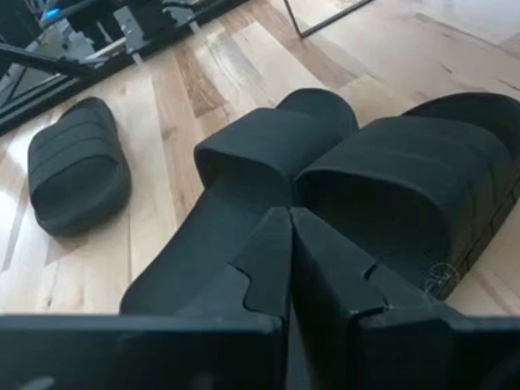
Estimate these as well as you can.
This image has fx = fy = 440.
the black slide seen at (x=77, y=164) width across: 95 mm
range to the black slide seen at (x=77, y=164): 423 mm
